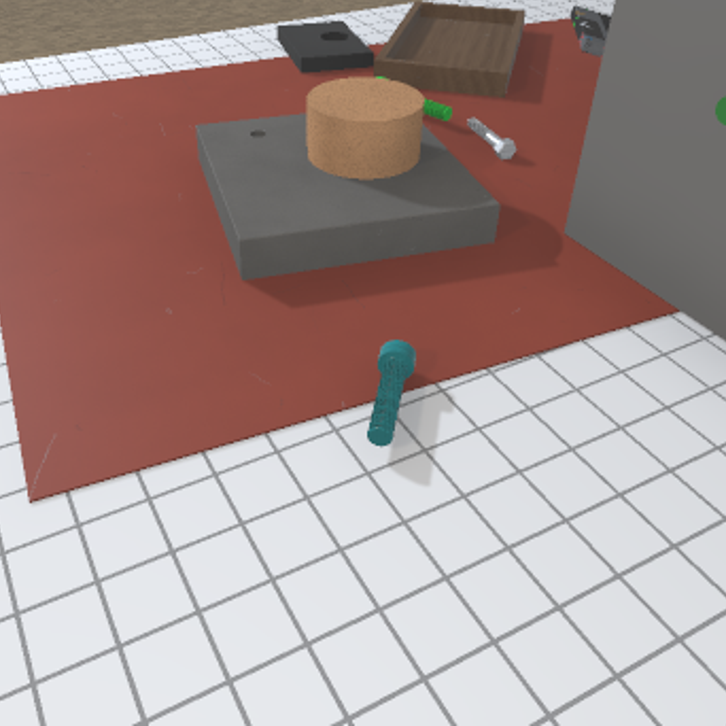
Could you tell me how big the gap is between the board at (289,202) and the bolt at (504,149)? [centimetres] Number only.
3.6
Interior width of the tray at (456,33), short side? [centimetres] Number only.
7.0
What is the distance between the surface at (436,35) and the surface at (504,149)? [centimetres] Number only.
19.0
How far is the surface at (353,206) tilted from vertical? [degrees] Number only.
90
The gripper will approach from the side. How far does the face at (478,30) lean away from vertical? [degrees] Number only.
89
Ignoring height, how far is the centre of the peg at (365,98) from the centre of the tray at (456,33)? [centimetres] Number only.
20.8
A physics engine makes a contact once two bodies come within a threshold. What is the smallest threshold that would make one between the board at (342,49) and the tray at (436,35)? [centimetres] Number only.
0.7
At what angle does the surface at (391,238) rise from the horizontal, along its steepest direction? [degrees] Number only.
90
